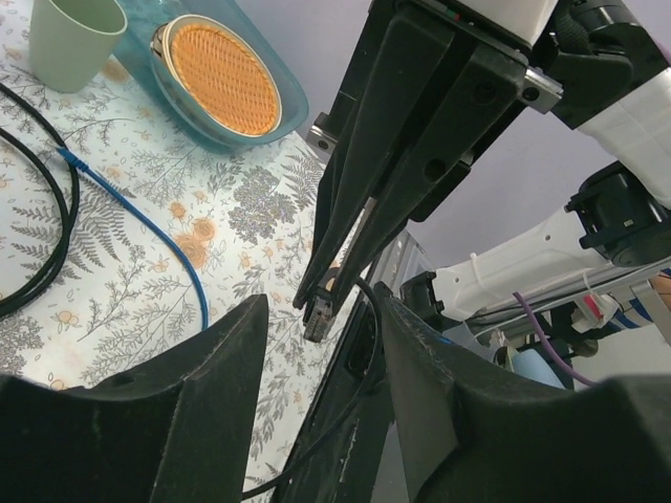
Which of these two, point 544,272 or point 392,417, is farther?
point 392,417

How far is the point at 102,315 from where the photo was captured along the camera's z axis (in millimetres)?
388

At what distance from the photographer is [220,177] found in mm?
578

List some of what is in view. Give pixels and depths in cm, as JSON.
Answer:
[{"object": "green cup", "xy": [73, 40], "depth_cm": 40.2}]

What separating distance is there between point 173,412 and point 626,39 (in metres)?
0.277

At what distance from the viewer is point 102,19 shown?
0.436 metres

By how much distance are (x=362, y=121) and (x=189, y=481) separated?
133mm

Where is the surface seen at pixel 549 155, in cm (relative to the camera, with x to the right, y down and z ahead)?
(37.7, -16.9, 69.2)

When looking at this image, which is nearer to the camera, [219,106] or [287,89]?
[219,106]

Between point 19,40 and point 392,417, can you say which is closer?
point 19,40

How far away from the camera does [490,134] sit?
0.181m

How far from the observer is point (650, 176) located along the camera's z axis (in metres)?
0.330

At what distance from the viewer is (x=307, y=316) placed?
0.537 feet

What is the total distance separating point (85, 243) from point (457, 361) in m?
0.419

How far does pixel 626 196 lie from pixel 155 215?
498 millimetres

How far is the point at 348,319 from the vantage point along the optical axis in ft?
2.078

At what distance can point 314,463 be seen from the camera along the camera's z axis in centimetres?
47.6

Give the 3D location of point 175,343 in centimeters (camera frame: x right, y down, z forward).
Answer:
(-15.8, 9.1, 42.6)
